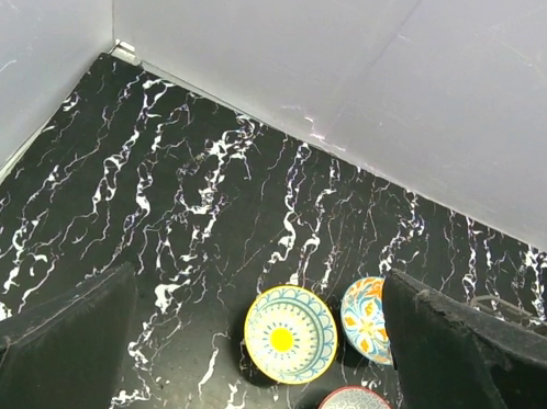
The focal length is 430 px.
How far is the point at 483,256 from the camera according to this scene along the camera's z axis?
30.24 inches

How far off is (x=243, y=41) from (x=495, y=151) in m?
0.432

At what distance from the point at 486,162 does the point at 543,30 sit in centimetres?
22.6

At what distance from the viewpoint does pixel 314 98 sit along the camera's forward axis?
0.711m

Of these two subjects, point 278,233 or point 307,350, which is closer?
point 307,350

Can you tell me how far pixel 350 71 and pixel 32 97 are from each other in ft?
1.509

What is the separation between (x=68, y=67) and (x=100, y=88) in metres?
0.053

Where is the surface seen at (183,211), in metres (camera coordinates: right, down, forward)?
(-0.130, 0.010, 0.626)

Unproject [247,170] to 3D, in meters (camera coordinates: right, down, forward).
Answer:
(-0.042, -0.054, 0.696)

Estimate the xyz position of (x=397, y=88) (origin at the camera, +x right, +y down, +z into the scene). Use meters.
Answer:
(0.184, -0.173, 0.653)

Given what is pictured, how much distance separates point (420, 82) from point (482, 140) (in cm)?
14.3

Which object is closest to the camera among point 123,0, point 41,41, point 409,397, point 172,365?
point 409,397

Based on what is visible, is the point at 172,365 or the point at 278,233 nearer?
the point at 172,365

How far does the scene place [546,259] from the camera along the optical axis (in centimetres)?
81.3

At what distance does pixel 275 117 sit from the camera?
755 mm

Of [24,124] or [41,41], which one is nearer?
[41,41]

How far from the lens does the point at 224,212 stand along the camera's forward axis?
2.121 feet

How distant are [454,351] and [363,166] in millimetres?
702

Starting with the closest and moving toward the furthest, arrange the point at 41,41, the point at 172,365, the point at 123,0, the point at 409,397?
the point at 409,397, the point at 172,365, the point at 41,41, the point at 123,0

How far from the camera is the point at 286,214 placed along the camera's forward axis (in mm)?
679

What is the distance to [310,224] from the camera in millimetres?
685

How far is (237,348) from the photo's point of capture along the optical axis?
556 millimetres

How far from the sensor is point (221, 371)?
0.535 metres
